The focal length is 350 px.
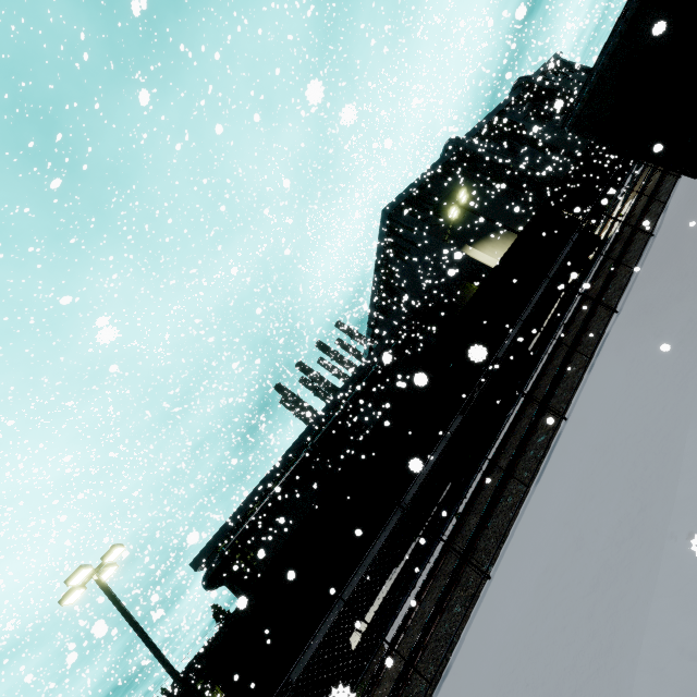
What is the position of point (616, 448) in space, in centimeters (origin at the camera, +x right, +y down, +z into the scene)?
(453, 168, 588)

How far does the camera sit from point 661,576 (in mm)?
3266

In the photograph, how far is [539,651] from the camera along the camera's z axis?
452 centimetres

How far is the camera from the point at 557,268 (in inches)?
708

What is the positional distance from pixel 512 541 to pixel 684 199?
12843 millimetres

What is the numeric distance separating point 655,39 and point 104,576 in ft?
76.2

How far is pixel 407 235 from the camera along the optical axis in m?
32.3

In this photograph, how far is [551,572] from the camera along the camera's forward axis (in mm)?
5230

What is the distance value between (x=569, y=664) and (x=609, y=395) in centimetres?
498

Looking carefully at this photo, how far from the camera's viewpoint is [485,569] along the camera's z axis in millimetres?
7230

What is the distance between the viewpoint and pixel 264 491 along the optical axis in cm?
2858

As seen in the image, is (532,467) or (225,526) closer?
(532,467)

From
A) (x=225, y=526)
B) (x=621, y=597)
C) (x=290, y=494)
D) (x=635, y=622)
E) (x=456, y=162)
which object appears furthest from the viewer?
(x=456, y=162)

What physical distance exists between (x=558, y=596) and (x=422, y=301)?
34180 mm

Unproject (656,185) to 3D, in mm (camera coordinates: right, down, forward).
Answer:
(13380, -7081, 15156)

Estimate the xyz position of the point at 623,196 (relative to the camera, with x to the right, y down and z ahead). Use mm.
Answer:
(19862, -10973, 25172)

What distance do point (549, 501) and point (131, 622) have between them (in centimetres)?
1554

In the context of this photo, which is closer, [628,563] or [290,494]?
[628,563]

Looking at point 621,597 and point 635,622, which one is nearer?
point 635,622

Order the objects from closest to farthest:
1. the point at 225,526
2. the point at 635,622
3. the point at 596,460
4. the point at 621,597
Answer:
the point at 635,622
the point at 621,597
the point at 596,460
the point at 225,526

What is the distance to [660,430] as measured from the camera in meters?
5.45

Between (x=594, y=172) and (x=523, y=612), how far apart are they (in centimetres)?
4380

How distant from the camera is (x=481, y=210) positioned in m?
32.3
